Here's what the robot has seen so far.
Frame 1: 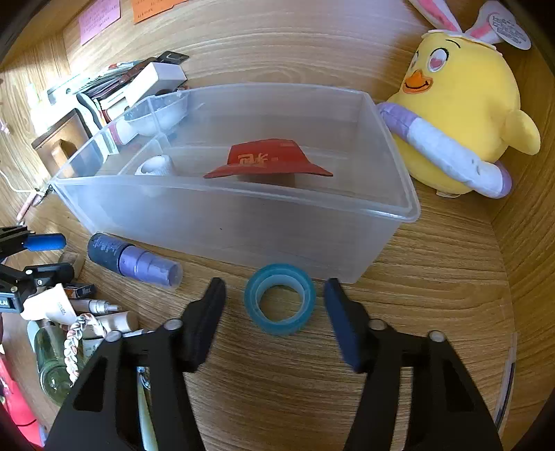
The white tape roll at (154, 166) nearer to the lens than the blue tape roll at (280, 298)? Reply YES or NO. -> NO
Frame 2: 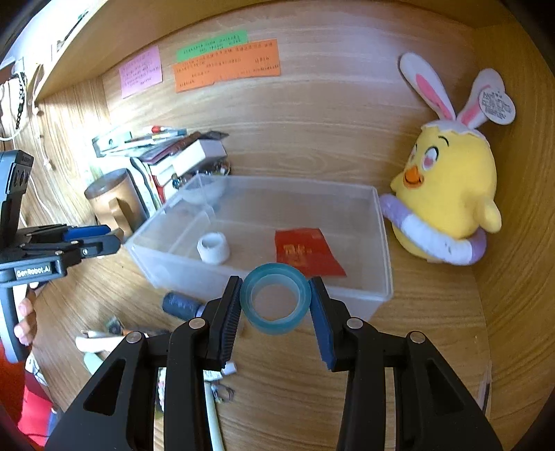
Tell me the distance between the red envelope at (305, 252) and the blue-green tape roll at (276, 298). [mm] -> 58 mm
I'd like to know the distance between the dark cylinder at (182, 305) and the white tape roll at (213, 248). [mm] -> 79 mm
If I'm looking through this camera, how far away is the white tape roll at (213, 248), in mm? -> 246 mm
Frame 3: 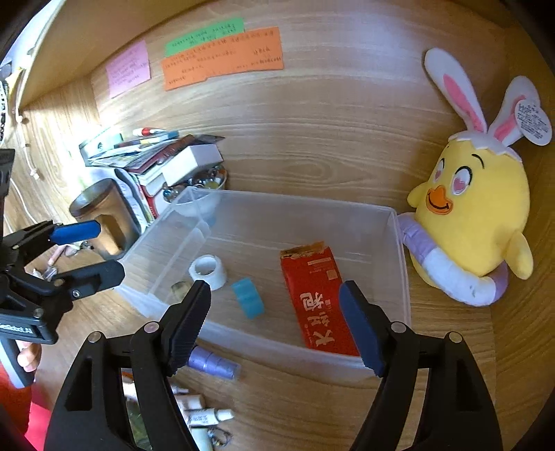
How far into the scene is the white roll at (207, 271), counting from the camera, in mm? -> 236 mm
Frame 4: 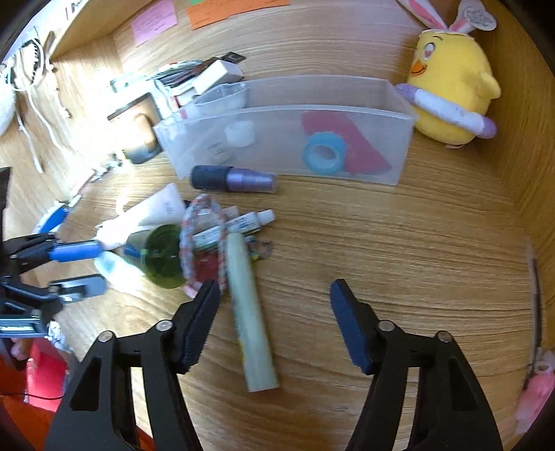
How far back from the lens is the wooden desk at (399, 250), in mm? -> 136 mm
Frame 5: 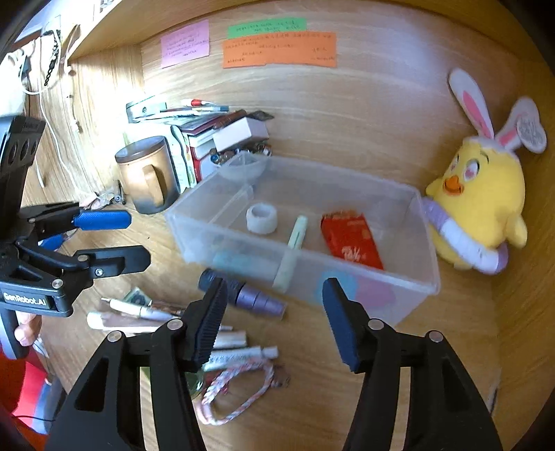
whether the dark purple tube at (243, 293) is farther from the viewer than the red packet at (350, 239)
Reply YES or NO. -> NO
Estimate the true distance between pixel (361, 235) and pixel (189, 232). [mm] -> 192 mm
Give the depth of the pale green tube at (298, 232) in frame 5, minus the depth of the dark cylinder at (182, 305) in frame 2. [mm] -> 63 mm
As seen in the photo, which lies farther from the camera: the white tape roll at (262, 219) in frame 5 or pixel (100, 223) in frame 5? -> the white tape roll at (262, 219) in frame 5
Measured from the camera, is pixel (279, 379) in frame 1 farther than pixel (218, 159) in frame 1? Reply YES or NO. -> NO
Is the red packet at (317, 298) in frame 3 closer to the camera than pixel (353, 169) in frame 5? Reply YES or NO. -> YES
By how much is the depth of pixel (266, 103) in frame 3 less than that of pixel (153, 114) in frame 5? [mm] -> 72 mm
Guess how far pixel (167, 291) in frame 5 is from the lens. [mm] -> 214 mm
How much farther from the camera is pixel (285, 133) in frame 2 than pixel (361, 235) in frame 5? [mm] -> 86 mm
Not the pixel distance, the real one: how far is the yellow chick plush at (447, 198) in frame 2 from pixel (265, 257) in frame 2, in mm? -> 223 mm
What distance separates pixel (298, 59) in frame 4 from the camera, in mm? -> 294 mm
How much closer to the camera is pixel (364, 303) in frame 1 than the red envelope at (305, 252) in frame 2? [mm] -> 91 mm
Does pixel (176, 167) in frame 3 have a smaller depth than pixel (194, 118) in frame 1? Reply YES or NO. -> NO
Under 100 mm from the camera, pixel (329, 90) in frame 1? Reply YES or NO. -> NO
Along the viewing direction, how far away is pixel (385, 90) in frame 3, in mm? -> 195 mm
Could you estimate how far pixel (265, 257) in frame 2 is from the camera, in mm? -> 268 mm
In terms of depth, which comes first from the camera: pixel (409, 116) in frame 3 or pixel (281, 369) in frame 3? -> pixel (281, 369) in frame 3
